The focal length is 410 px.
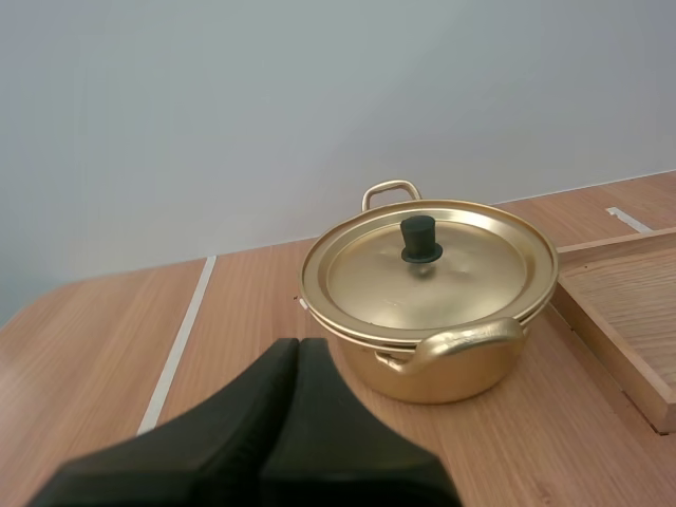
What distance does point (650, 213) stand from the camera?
41.6cm

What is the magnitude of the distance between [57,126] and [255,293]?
25.7 cm

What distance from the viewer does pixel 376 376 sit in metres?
0.25

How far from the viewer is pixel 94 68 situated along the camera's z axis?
1.242 ft

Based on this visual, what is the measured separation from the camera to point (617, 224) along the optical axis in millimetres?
410

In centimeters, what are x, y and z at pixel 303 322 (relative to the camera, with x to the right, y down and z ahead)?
(-3.7, 6.1, 35.9)

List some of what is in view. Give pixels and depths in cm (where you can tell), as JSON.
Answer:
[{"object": "gold pot", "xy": [444, 364]}, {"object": "table", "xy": [96, 350], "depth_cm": 37.2}]

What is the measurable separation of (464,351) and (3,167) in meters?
0.49

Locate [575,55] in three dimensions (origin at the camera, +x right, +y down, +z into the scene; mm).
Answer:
(230, -198, 408)

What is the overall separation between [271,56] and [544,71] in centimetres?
27.3

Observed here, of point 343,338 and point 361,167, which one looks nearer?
point 343,338

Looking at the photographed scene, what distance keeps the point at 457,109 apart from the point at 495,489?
350mm

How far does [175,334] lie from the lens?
14.71 inches

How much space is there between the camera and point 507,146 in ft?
1.49

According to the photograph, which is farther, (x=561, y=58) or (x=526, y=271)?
(x=561, y=58)

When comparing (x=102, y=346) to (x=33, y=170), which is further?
(x=33, y=170)

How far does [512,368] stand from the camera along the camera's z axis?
0.891 feet

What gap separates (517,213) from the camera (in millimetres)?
464
